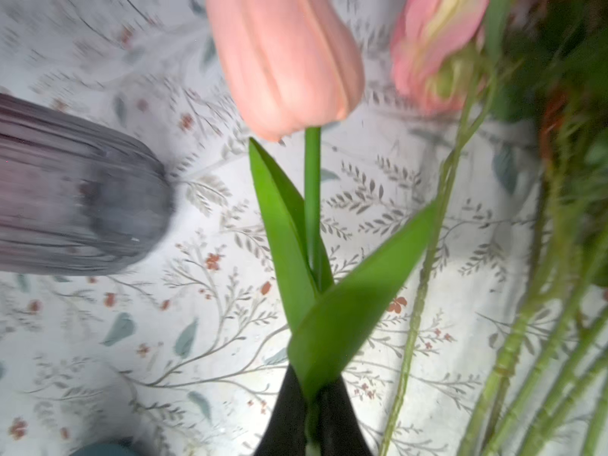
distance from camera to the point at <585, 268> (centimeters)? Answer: 12.8 cm.
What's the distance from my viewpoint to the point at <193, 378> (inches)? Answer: Close to 7.9 in.
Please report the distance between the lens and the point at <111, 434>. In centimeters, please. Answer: I'd estimate 21.0 cm.
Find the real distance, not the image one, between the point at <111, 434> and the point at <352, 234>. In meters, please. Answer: That's roughly 0.239 m.
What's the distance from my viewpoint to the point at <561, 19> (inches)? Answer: Depth: 5.3 in.
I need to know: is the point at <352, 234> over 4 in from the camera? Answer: yes
